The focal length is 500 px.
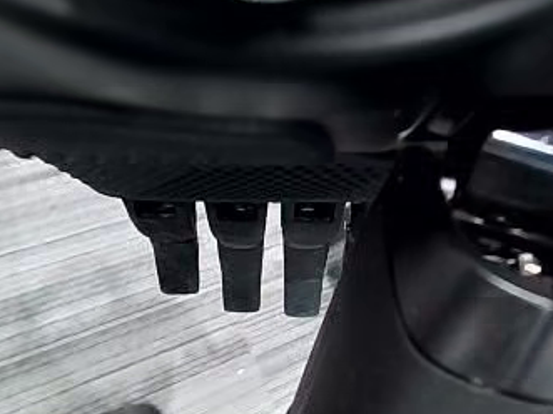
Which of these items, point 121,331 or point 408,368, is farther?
point 121,331

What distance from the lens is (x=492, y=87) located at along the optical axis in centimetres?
5.6

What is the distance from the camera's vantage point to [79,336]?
0.532 m

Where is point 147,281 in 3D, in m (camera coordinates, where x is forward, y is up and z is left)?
(0.569, -0.085, 0.145)

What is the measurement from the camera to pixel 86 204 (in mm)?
568

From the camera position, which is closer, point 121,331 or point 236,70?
point 236,70

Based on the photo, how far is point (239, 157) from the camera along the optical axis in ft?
0.220

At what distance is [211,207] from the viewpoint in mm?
135

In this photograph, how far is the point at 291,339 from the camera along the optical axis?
2.004ft

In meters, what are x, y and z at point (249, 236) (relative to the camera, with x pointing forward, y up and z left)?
(0.149, -0.009, 0.008)

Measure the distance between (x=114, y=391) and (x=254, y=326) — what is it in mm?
174

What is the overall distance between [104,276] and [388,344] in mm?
543

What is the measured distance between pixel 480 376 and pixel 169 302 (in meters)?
0.548

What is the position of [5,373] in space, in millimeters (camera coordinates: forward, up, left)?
(503, -170, 277)

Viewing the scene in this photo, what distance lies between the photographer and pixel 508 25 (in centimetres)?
5.0

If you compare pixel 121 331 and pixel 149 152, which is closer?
pixel 149 152

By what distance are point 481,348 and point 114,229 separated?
1.833ft

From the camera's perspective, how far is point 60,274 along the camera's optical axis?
543mm

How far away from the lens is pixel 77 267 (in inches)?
21.62

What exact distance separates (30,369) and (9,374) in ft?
0.067

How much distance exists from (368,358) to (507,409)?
0.051ft
